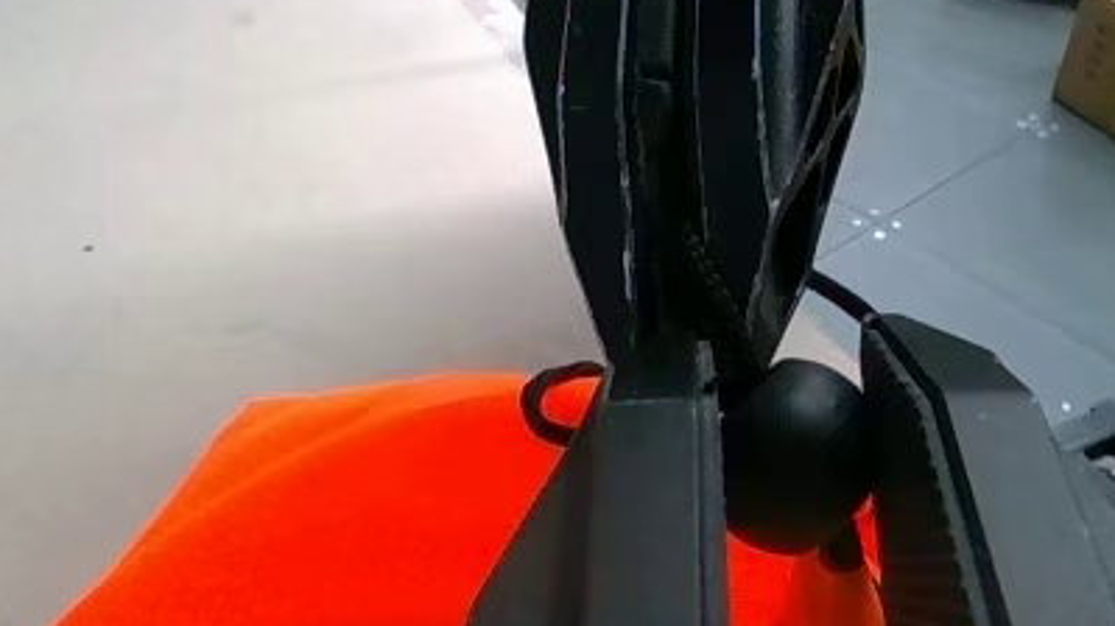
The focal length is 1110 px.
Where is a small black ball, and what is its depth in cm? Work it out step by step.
Position in the image: (792, 440)
Edge pixels: (799, 361), (799, 551)
Apparent size = 551 - 361 = 190 px
True size ≈ 1.7 cm
Distance from the camera = focal length * true size / apparent size = 1110 * 1.7 / 190 = 9.9 cm
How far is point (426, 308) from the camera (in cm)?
30.2
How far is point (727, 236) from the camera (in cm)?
10.4
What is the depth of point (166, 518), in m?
0.227
